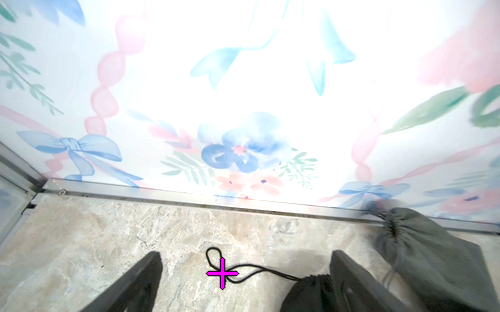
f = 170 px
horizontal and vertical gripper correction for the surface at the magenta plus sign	Left: 41 mm, down: 209 mm.
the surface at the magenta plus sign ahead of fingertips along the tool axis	121 mm.
